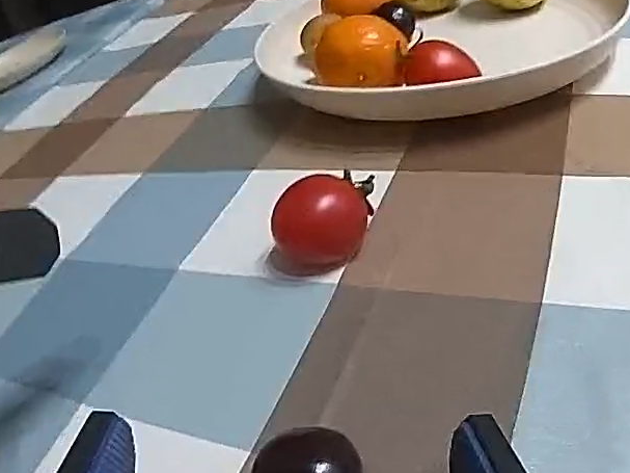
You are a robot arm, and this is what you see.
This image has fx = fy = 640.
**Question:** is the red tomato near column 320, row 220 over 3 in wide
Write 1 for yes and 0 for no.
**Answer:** 0

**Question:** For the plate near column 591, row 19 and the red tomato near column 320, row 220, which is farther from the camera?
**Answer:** The plate.

